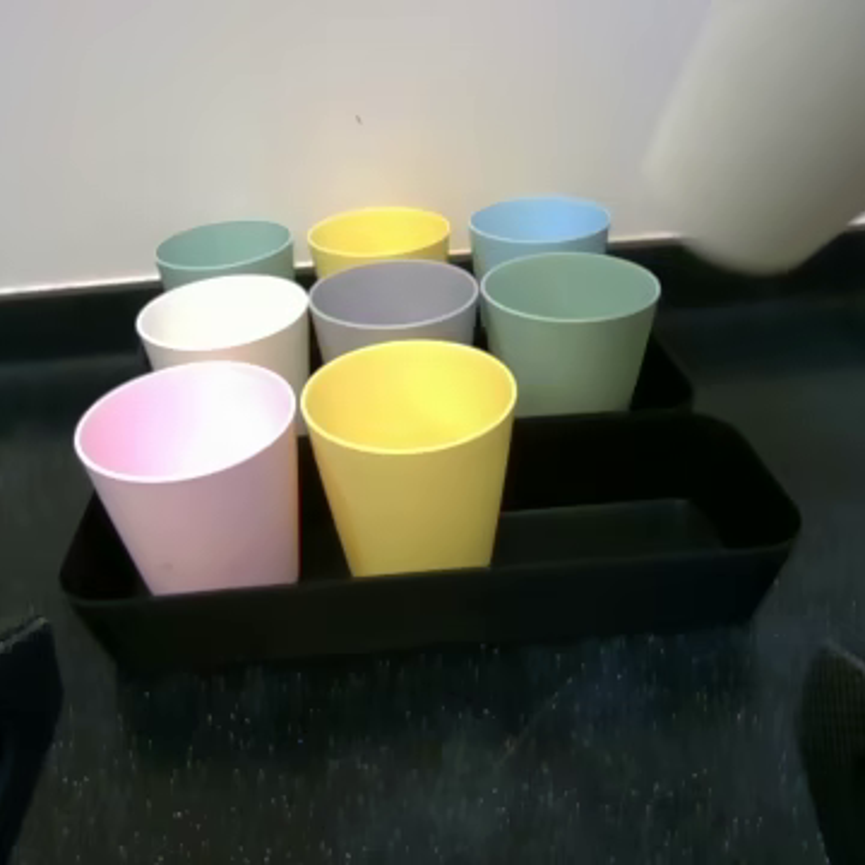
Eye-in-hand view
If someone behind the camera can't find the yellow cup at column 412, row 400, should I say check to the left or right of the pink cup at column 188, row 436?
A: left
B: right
B
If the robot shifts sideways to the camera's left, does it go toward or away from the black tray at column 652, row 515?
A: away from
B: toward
A
